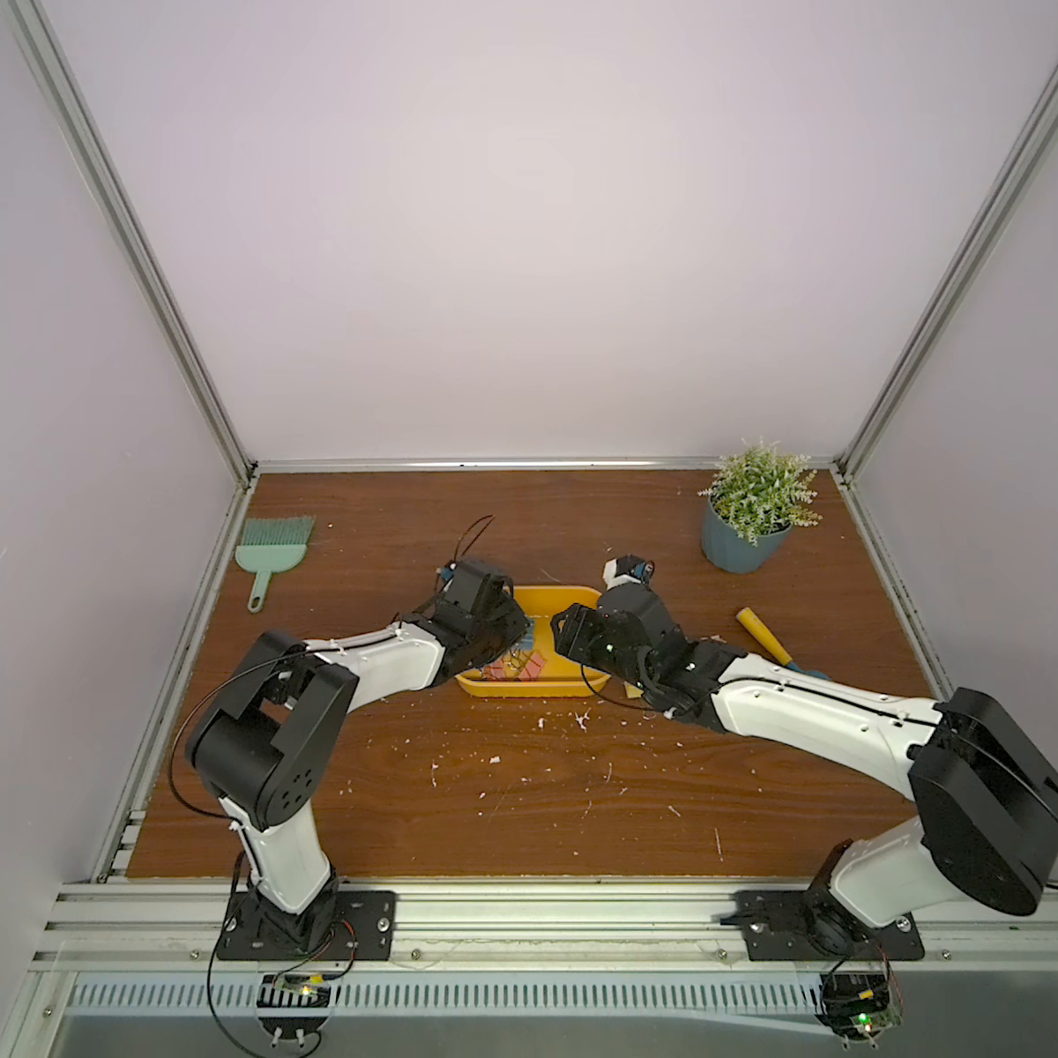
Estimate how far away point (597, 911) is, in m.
0.769
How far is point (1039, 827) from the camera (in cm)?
44.4
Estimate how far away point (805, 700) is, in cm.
53.4
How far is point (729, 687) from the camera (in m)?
0.590
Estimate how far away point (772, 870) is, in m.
0.785
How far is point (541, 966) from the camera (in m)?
0.725
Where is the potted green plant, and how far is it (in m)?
(756, 495), 0.957 m
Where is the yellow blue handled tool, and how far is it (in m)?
(747, 617), 0.997 m
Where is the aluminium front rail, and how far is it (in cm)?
(561, 920), 76.2 cm
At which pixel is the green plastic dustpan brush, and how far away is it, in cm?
(269, 545), 112.2 cm
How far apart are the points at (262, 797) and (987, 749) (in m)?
0.540
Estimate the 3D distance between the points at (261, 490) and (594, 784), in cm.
81.0
